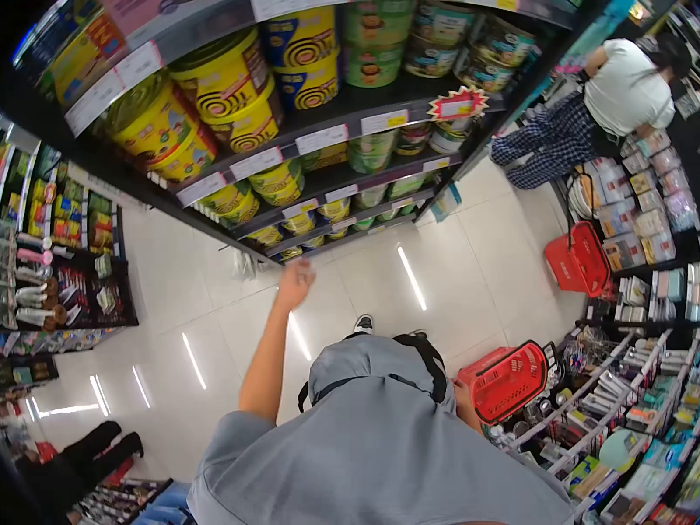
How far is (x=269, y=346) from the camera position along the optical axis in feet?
1.474

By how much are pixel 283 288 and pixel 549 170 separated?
1508 mm

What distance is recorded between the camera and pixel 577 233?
4.340ft

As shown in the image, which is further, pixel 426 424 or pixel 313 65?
pixel 313 65

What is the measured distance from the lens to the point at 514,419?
1.180m

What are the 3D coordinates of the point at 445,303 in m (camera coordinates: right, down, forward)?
(0.629, 0.276, 1.694)

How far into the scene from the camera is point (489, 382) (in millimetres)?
1370

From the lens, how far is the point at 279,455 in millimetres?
202

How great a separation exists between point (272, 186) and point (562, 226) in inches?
73.20

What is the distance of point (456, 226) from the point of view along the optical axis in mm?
1520

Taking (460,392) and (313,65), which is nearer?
(313,65)

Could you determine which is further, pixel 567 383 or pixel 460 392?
pixel 567 383

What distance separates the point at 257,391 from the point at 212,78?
1.541 feet

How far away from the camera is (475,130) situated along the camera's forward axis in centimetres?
64.5

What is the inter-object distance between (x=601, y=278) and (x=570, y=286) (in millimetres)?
225

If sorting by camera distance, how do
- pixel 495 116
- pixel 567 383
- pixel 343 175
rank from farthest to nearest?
pixel 567 383 → pixel 343 175 → pixel 495 116

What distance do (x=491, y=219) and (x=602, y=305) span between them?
109.8 cm

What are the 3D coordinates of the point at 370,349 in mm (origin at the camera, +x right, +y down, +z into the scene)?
(42, 181, 538)

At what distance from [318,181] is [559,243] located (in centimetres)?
138.8

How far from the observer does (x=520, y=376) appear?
123.2cm

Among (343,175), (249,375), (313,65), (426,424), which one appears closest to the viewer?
(426,424)

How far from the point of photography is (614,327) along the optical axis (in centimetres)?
103.8

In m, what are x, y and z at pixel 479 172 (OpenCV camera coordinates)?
(0.809, -0.572, 1.486)
